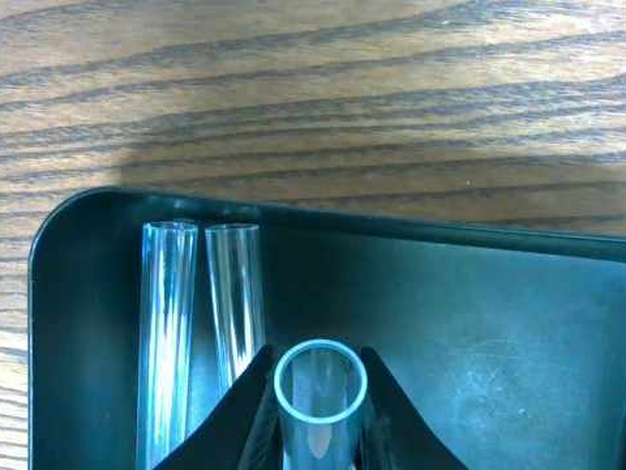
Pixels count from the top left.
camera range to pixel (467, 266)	5.3 inches
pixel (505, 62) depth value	5.1 inches
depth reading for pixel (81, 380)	4.8 inches
